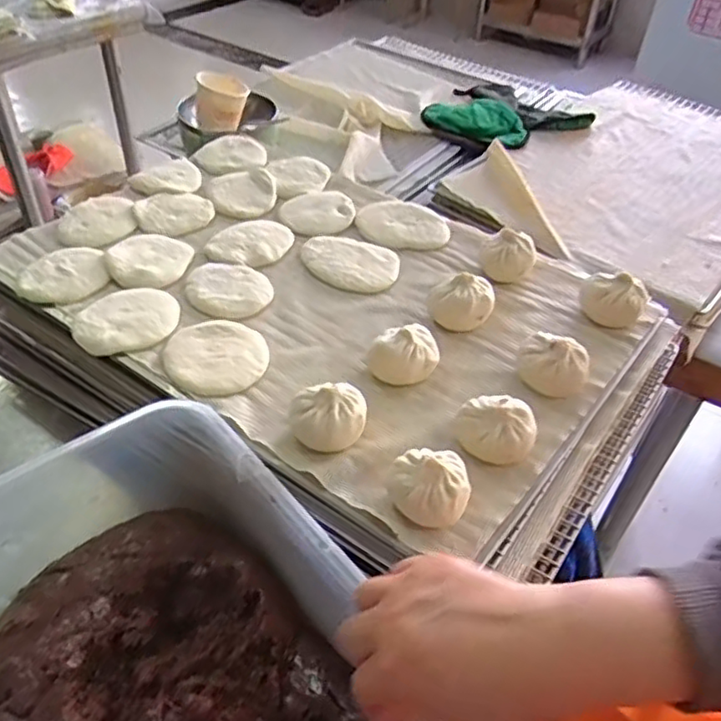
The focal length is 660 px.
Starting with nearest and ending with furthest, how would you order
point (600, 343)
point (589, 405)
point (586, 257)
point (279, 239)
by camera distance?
point (589, 405)
point (600, 343)
point (279, 239)
point (586, 257)

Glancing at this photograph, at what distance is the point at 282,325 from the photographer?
645 millimetres

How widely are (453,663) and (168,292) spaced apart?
0.47 m

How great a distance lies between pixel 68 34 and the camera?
1.60 metres

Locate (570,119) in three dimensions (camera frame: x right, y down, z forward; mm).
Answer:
(352, -406, 1124)

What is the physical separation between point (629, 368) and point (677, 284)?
0.23m

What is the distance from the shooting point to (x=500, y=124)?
1078 mm

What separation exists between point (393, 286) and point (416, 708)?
44.4 cm

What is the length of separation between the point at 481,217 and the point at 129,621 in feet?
2.17

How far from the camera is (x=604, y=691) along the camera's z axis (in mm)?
309

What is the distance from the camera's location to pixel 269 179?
0.82m

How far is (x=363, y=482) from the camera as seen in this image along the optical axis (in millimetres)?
495

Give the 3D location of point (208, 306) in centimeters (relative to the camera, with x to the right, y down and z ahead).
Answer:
(-14.8, -5.3, 64.9)

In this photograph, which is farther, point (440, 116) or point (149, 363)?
point (440, 116)

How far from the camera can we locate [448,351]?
61.7 cm

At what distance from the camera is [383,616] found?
34.6cm

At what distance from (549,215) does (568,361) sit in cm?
38.7

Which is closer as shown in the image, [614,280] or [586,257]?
[614,280]

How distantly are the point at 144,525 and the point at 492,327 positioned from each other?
367 millimetres

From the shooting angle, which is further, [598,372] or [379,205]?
[379,205]

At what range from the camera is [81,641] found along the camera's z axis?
45.9 cm

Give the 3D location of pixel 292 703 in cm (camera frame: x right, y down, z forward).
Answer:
(-4.5, 22.7, 43.6)

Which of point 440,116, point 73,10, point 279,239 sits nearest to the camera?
point 279,239
